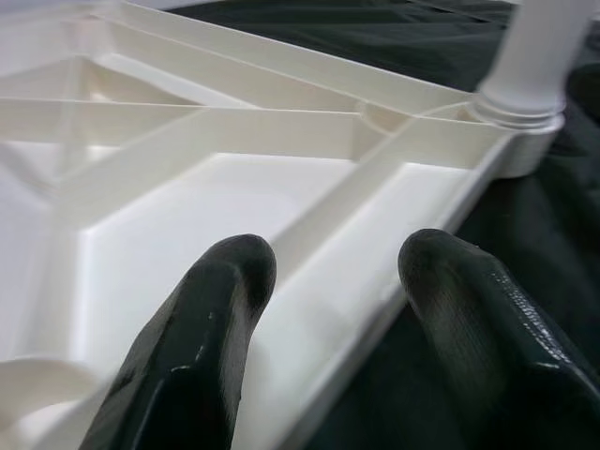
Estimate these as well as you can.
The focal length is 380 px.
Prompt: camera to the spot at pixel [540, 236] distance pls
A rough figure will do. Don't use digits.
Response: One hundred ninety millimetres

Prompt: Depth reading at the spot at pixel [303, 278]? A rough figure will do. Don't use digits.
Response: One hundred fifty-six millimetres

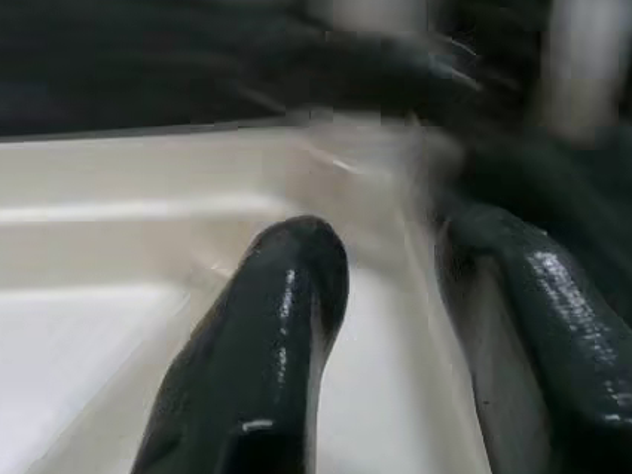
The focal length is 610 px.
Prompt: camera to the spot at pixel [455, 314] distance pls
A rough figure will do. Don't use digits.
Response: Ninety-one millimetres

Prompt: Depth reading at the spot at pixel [277, 332]? A rough figure will do. Don't use digits.
Response: Sixty-six millimetres

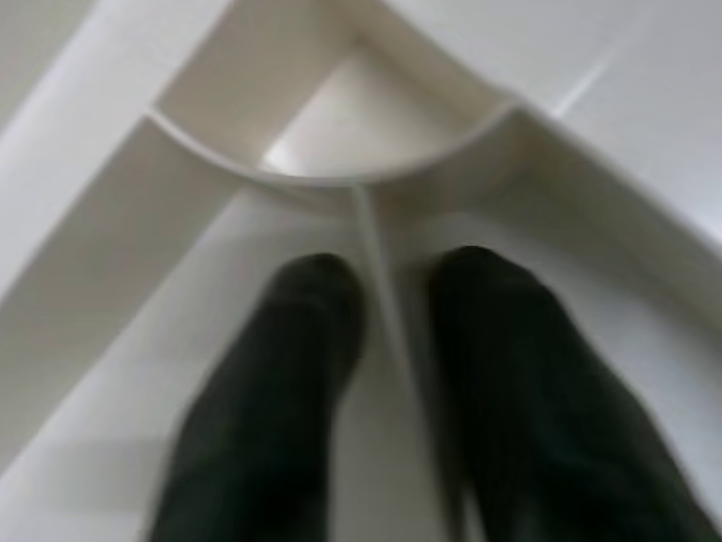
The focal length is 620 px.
Prompt: camera to the spot at pixel [127, 174] distance pls
A rough figure will do. Don't use digits.
Response: One hundred millimetres

Prompt: Depth reading at the spot at pixel [23, 104]? A rough figure will do. Don't use digits.
Response: One hundred thirty-seven millimetres

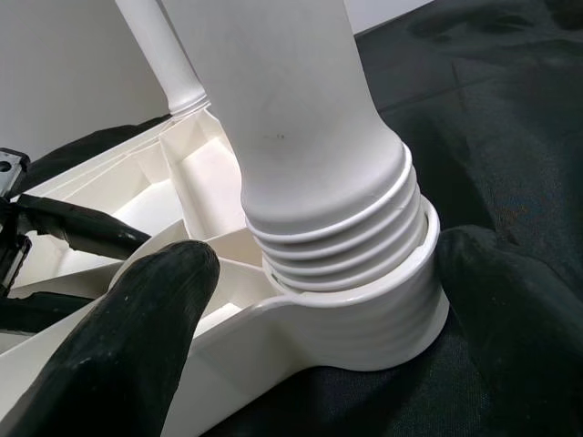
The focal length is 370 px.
Prompt: camera to the spot at pixel [458, 272] distance pls
A rough figure will do. Don't use digits.
Response: Eighty-two millimetres

Prompt: Depth reading at the spot at pixel [506, 309]? A rough figure will do. Don't use digits.
Response: Sixty-seven millimetres

